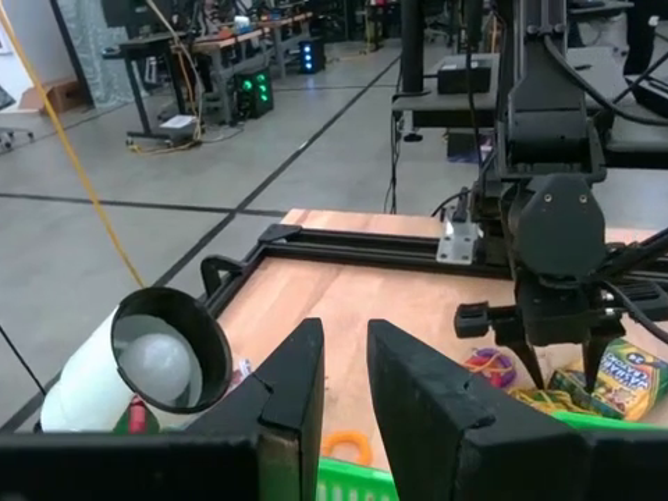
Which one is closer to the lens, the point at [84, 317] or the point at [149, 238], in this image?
The point at [84, 317] is in front.
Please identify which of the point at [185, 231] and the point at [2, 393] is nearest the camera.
Should be the point at [2, 393].
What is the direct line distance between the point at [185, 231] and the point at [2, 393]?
~1.33m
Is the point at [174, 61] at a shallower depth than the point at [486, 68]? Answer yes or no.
no
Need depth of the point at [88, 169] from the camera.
I'd say 3.93m.
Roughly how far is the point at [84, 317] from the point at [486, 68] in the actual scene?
They're about 1.99m apart.
